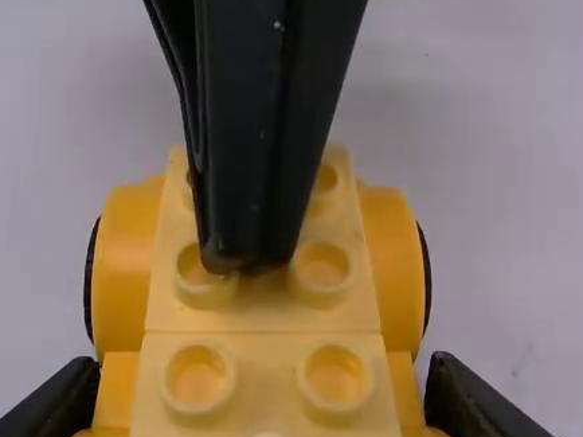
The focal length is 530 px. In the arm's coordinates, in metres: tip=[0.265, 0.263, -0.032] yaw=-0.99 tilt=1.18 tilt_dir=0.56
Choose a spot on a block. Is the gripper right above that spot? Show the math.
Block: pixel (266, 421)
Spot straight below the gripper: (262, 386)
Gap right in the picture ≈ -0.001 m
Gap up in the picture ≈ -0.014 m
Picture right, in the arm's axes = (cos(yaw), sin(yaw)) = (cos(-0.99), sin(-0.99)) = (0.549, -0.836)
Picture up, in the arm's axes = (-sin(yaw), cos(yaw)) = (0.836, 0.549)
Move = gap right × picture right + gap up × picture up = -0.001 × (0.549, -0.836) + (-0.014) × (0.836, 0.549) = (-0.012, -0.007) m
Goal = tip + move = (0.265, 0.263) + (-0.012, -0.007) = (0.253, 0.256) m
Distance to move = √((-0.012)² + (-0.007)²) = 0.014 m
Lined up (within 0.02 m)? 0.014 < 0.02, so yes
